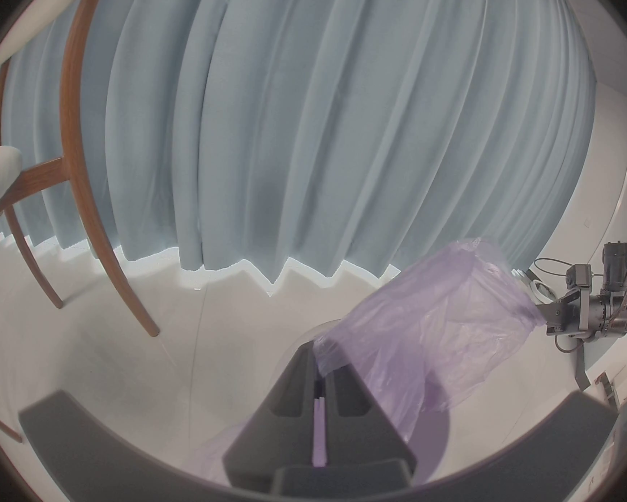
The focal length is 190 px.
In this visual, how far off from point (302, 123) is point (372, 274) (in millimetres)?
572

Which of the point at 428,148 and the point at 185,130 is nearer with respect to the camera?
the point at 185,130

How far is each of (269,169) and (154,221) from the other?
0.352 metres

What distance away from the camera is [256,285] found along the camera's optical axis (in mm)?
553

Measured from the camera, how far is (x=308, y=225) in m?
0.576

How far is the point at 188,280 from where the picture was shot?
1.585ft

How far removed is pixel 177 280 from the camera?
0.472 metres

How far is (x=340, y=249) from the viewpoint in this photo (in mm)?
571

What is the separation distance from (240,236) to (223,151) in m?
0.251

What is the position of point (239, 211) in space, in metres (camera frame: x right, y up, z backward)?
(-0.197, 0.106, -0.471)

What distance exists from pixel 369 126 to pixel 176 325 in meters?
0.666

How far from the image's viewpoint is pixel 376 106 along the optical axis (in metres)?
0.353

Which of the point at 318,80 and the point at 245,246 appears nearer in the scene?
the point at 318,80

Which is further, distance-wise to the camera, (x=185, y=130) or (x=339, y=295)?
(x=339, y=295)

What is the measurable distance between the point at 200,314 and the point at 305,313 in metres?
0.283

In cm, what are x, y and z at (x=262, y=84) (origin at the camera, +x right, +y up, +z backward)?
(-11.3, 36.7, -31.8)

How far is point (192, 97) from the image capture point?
242 millimetres

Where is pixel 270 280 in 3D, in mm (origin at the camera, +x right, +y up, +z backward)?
(-124, -86, -533)

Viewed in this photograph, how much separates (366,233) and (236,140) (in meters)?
0.495

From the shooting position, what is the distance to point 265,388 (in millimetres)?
333

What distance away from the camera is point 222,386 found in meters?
0.308
